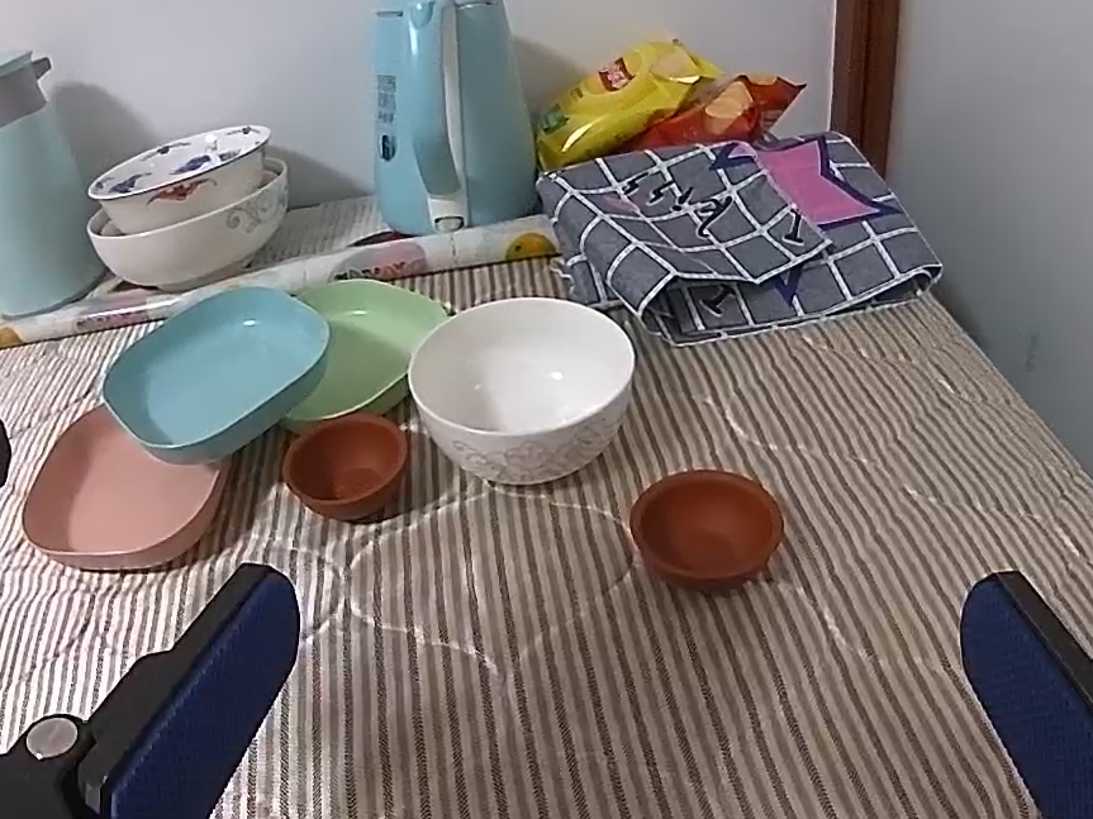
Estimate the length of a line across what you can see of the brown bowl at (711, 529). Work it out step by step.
Actual span ≈ 7.3 cm
Opposite edges: (631, 529), (783, 529)
Apparent span = 783 - 631 = 152 px
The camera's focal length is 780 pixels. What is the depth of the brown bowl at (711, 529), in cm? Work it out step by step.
Depth = focal length · actual span / apparent span = 780 · 7.3 / 152 = 37.5 cm
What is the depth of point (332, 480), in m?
0.417
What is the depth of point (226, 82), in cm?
66.1
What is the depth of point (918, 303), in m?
0.570
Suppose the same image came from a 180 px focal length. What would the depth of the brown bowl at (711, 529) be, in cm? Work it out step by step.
Depth = focal length · actual span / apparent span = 180 · 7.3 / 152 = 8.6 cm
